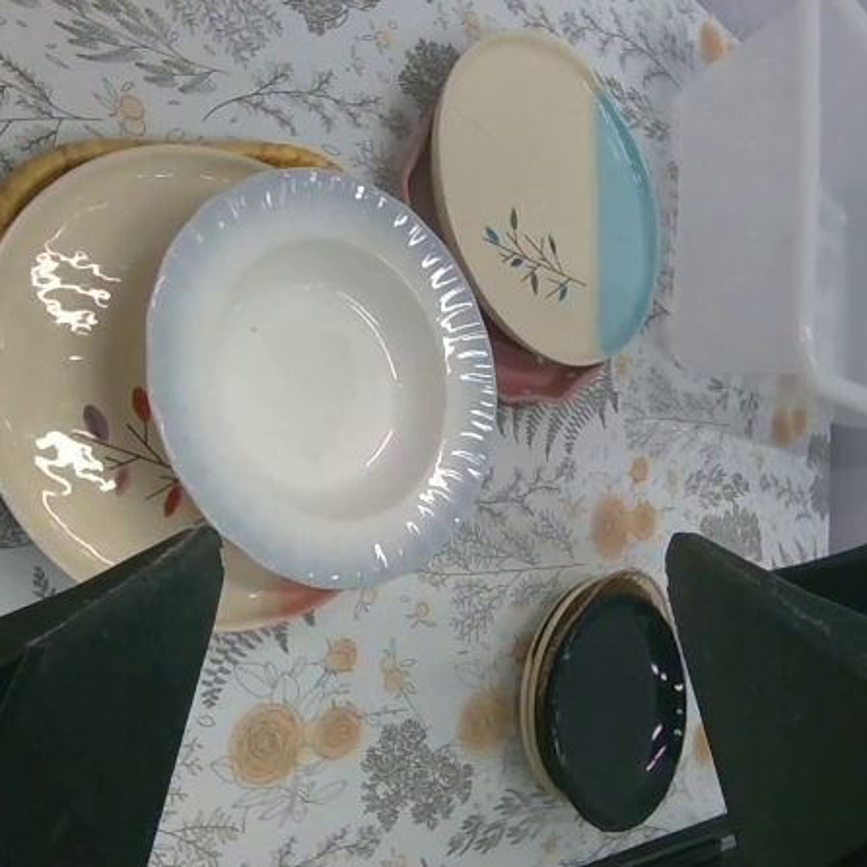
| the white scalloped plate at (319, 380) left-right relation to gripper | left |
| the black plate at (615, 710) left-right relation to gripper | right |
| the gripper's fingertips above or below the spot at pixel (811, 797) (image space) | above |
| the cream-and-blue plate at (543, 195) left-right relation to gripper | right |
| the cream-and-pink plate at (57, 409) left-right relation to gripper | left |
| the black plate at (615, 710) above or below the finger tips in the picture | below |
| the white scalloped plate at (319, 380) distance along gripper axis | 17.2 cm |
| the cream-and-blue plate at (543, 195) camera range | 47.0 cm |
